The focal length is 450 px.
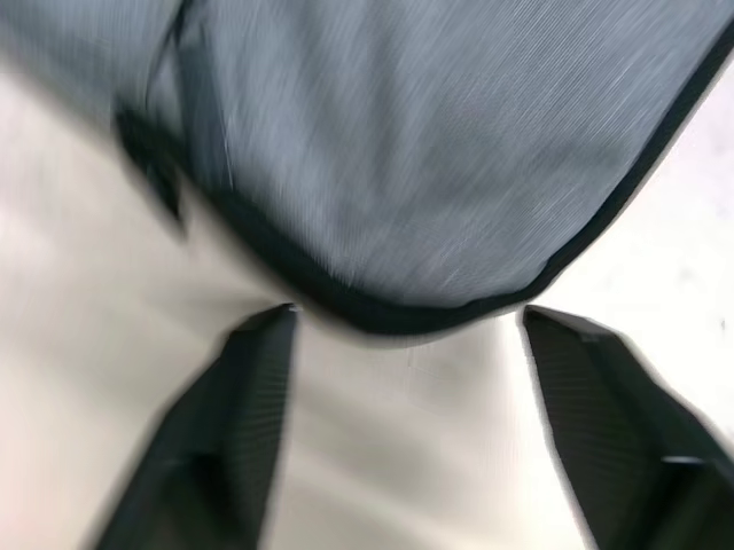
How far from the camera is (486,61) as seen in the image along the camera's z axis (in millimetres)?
88

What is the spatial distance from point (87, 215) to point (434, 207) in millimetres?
77

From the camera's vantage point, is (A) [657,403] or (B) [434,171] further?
(B) [434,171]

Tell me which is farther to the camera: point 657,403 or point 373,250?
point 373,250

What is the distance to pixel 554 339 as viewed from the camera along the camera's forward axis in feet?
0.28

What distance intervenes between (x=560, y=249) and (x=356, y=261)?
43 mm

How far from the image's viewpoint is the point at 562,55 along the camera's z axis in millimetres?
88

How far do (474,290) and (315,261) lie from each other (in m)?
0.03

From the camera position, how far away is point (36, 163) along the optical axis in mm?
102

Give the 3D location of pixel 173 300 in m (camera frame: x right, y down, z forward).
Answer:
(-0.041, 0.005, 0.096)

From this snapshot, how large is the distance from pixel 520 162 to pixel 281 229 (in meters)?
0.05

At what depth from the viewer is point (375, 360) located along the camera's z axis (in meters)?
0.10

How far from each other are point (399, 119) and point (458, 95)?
1.3 centimetres

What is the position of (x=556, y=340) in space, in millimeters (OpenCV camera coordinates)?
(35, 12, 85)

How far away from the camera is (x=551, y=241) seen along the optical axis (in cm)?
9.3

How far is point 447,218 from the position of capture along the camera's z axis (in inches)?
3.67

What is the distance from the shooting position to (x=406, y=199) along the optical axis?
92 mm

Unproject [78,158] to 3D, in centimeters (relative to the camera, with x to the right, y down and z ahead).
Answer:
(-6.6, -2.6, 10.2)

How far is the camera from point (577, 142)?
0.09 metres

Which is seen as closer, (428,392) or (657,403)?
(657,403)
